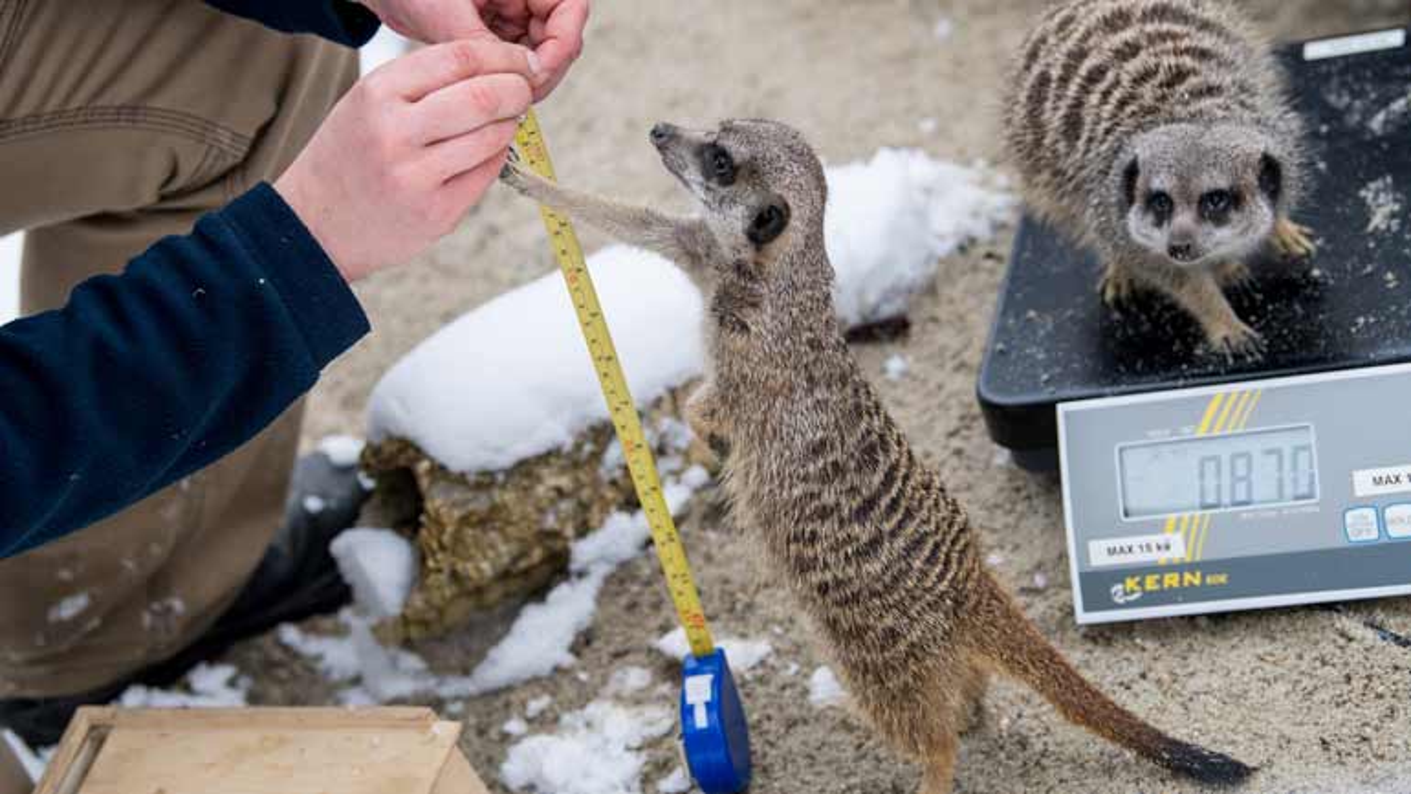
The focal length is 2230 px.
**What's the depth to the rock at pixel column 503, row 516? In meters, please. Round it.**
roughly 1.3 metres

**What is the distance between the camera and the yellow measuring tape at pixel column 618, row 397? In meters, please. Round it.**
roughly 1.2 metres

